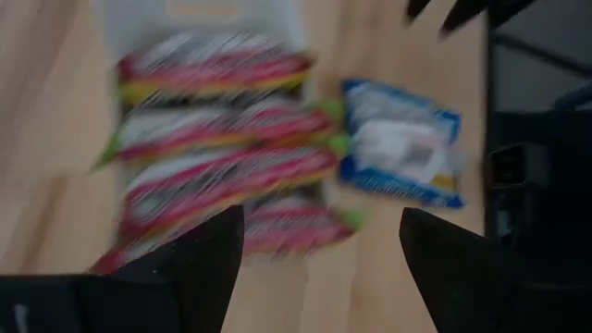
Q1. To reach the red-edged Maruchan packet at (190, 185), which way would the blue packet at (376, 102) need to slide across the image, right or left?
A1. Left.

Q2. Which direction on screen, down or up, brings the red-edged Maruchan packet at (190, 185) to the blue packet at (376, 102)?
A2. Up.

Q3. Would 30 millimetres of travel straight ahead put the fingertips further forward than the red-edged Maruchan packet at (190, 185)?
A3. Nope.

